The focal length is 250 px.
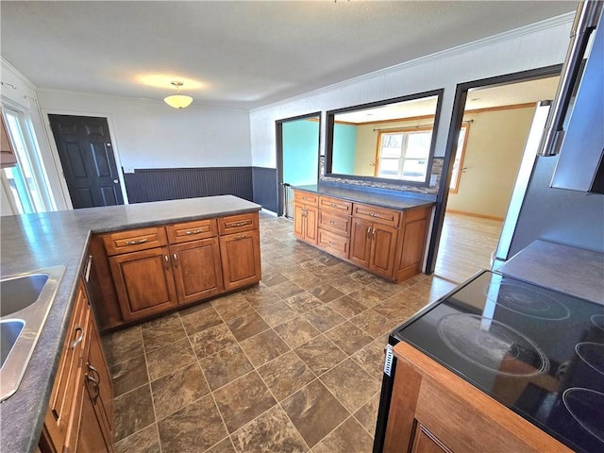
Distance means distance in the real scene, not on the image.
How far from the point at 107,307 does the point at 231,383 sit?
45.7 inches

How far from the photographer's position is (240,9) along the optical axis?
1.78 metres

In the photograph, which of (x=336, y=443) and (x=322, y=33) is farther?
(x=322, y=33)

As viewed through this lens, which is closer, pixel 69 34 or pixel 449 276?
pixel 69 34

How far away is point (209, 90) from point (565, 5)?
4070mm

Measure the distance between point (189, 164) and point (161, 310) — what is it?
13.2 feet

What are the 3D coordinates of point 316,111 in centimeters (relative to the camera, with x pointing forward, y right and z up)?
(408, 24, 186)

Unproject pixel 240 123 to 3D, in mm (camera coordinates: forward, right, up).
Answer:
(5816, -1433, 2395)

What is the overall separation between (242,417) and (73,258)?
3.99 feet

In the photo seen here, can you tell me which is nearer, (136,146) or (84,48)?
(84,48)

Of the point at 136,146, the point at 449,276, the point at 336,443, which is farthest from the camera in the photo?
the point at 136,146

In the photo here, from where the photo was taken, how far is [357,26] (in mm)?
2000

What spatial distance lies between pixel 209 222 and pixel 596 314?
7.50ft

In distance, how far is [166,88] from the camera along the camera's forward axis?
3.91 meters

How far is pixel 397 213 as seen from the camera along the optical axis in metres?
2.54

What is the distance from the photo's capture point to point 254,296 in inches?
99.0

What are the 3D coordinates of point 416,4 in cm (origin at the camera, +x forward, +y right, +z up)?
(171, 78, 151)

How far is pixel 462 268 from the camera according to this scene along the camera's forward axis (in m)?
3.16

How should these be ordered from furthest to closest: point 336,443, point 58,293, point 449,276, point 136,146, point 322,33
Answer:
point 136,146 > point 449,276 > point 322,33 > point 336,443 > point 58,293

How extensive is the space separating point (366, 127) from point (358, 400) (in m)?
7.18

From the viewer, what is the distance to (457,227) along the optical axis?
4.96m

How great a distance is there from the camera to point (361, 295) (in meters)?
2.55

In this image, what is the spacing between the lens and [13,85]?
2998 mm
